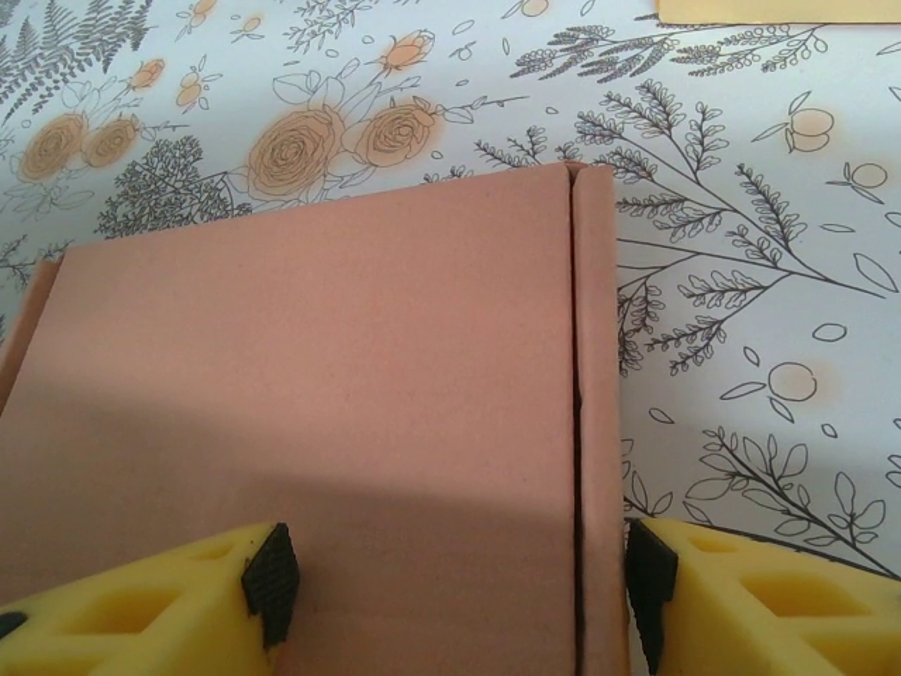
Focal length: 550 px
Relative to the jaws, the side-to-side position of the box at (376, 372) is 0.6 inches left.
Projected onto the approach axis, the distance from the fingertips to the box at (376, 372) comes to 0.8 inches.
